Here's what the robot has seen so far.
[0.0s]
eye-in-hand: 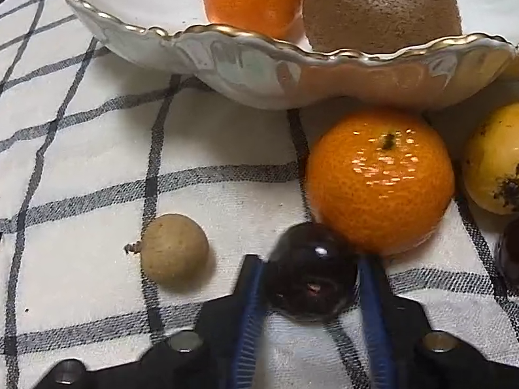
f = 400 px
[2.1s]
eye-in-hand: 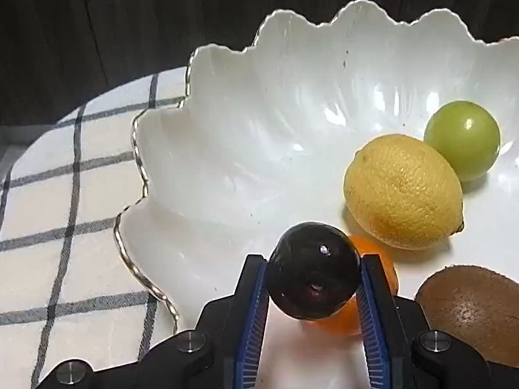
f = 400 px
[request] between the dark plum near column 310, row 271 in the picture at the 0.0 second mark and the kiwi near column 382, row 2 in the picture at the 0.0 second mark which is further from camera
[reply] kiwi
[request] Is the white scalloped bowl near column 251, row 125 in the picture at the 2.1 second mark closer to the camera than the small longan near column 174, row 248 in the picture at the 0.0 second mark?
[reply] No.
